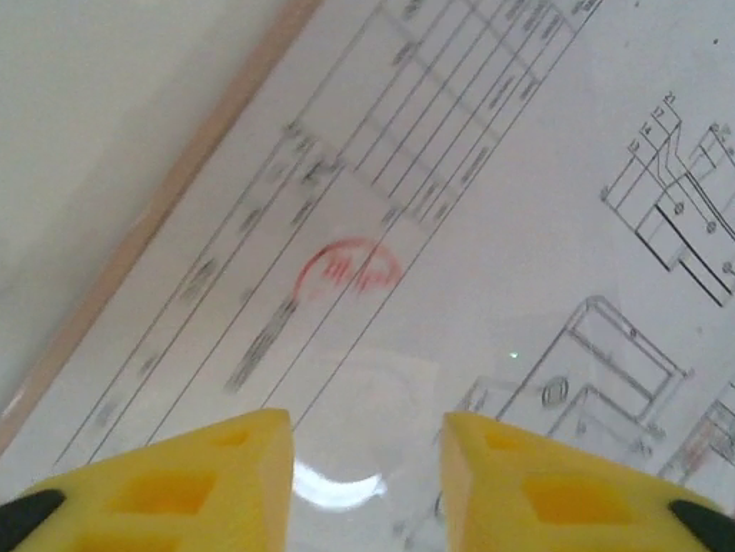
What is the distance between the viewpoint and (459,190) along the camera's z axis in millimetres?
122

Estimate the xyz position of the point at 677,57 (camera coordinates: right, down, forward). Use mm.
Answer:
(73, -52, 131)

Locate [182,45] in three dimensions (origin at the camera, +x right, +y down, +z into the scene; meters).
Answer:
(-0.032, -0.039, 0.094)

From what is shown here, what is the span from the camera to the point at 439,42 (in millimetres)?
110

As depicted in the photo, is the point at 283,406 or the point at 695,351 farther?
the point at 695,351

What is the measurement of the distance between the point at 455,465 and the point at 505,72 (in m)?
0.079

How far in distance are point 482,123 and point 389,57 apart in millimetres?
25

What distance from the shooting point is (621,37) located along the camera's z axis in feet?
0.406

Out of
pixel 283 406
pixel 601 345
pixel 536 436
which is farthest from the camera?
pixel 601 345

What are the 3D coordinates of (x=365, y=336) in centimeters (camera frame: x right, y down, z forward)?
(0.0, 1.3, 12.5)

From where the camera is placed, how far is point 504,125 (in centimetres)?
12.0

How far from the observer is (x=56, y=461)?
109 mm

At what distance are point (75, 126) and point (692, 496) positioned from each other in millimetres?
105

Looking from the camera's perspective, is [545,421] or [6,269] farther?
[545,421]

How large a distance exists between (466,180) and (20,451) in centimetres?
10.4

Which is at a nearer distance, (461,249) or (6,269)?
(6,269)

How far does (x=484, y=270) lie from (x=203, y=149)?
0.068 metres

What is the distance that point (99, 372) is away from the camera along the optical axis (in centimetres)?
10.7

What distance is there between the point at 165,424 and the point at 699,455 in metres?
0.168

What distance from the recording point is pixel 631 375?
16.0cm

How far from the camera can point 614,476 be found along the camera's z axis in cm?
7.1

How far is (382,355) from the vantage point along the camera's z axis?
12.8 cm

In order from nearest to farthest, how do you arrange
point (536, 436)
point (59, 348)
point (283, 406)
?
point (536, 436)
point (59, 348)
point (283, 406)
